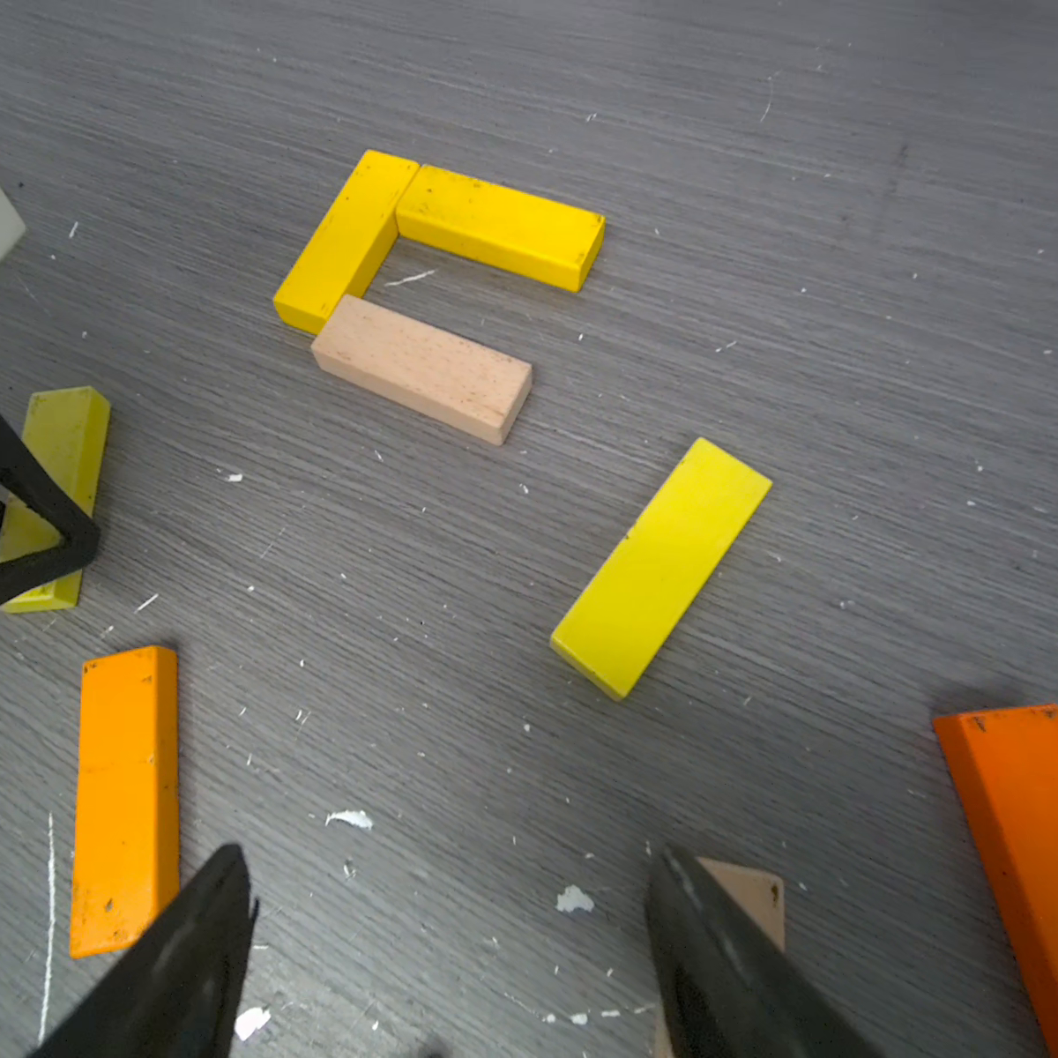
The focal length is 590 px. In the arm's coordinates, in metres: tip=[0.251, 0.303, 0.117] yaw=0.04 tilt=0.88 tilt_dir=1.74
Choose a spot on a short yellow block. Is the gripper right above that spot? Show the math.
Short yellow block: at (505, 229)
Where the gripper would land: (514, 840)
Offset right in the image: about 0.003 m
Offset up in the image: about 0.224 m
Image right, in the arm's axes = (cos(yaw), sin(yaw)) = (cos(0.04), sin(0.04)) = (0.999, 0.040)
Image up, in the arm's axes = (-sin(yaw), cos(yaw)) = (-0.040, 0.999)
Move = offset right * image right + offset up * image up = 0.003 * (0.999, 0.040) + 0.224 * (-0.040, 0.999) = (-0.006, 0.224) m
New position = tip + move = (0.251, 0.303) + (-0.006, 0.224) = (0.245, 0.527) m
Length of the move = sqrt((-0.006)^2 + 0.224^2) = 0.224 m
Lined up (within 0.02 m)? 0.224 >= 0.02, so no
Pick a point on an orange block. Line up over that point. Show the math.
Orange block: at (130, 689)
Where the gripper would land: (514, 840)
Offset right in the image: about -0.132 m
Offset up in the image: about 0.043 m
Image right, in the arm's axes = (cos(yaw), sin(yaw)) = (cos(0.04), sin(0.04)) = (0.999, 0.040)
Image up, in the arm's axes = (-sin(yaw), cos(yaw)) = (-0.040, 0.999)
Move = offset right * image right + offset up * image up = -0.132 * (0.999, 0.040) + 0.043 * (-0.040, 0.999) = (-0.134, 0.038) m
New position = tip + move = (0.251, 0.303) + (-0.134, 0.038) = (0.117, 0.341) m
Length of the move = sqrt((-0.134)^2 + 0.038^2) = 0.139 m
Lined up to begin with (within 0.02 m)? 0.139 >= 0.02, so no
